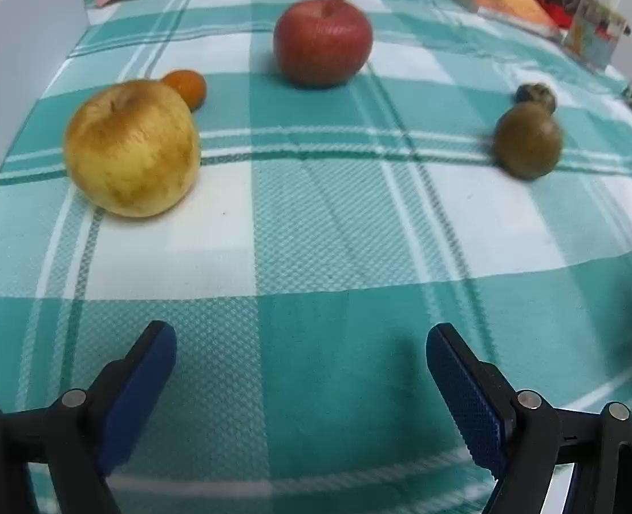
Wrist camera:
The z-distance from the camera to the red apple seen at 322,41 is 18.8 cm.
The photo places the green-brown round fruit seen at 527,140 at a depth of 17.7 cm.
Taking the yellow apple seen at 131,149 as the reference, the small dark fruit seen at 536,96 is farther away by 12.0 cm.
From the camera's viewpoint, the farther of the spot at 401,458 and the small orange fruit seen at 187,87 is the small orange fruit seen at 187,87.
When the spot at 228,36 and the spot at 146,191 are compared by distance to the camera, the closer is the spot at 146,191.
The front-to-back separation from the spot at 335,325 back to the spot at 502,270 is 2.3 cm.
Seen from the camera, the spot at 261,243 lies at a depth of 15.2 cm.
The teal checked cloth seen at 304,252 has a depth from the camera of 15.1 cm.
